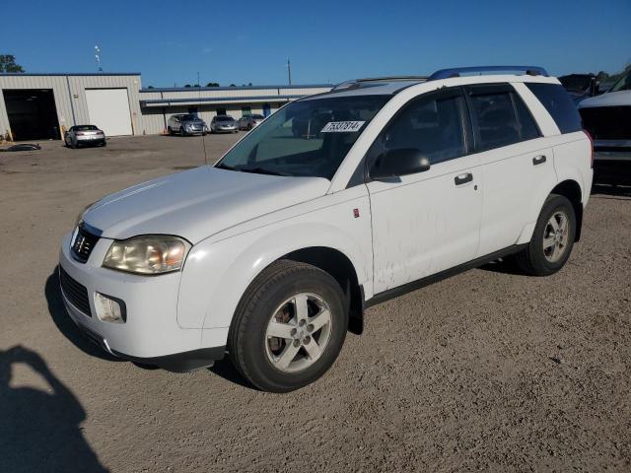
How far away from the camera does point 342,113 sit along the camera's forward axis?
3631 millimetres

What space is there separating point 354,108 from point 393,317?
170 cm

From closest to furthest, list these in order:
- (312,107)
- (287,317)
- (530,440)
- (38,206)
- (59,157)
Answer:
(530,440) → (287,317) → (312,107) → (38,206) → (59,157)

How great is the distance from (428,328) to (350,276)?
983mm

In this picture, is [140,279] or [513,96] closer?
[140,279]

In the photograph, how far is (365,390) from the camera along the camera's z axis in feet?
9.80

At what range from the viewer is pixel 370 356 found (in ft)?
11.2

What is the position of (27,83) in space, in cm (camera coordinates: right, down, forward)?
(-2349, -1249, 3966)

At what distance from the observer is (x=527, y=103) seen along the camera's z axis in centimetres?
428

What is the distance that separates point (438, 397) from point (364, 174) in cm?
144

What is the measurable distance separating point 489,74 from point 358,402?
2976 mm

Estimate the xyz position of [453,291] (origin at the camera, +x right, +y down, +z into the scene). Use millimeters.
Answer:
(1255, 499, 4441)

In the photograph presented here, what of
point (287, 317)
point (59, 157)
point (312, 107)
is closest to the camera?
point (287, 317)

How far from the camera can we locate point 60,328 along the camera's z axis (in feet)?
13.0

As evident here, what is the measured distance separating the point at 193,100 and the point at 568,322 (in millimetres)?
48863

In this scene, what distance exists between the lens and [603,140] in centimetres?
757

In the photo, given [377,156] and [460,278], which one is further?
[460,278]

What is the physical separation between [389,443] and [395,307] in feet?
5.80

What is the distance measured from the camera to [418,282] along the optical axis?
3551mm

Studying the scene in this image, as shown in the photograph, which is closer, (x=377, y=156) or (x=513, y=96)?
(x=377, y=156)

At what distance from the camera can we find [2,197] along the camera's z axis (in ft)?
36.2

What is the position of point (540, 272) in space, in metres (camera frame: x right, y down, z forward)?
(2.11, 0.34, 4.57)

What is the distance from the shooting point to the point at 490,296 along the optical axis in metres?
4.30
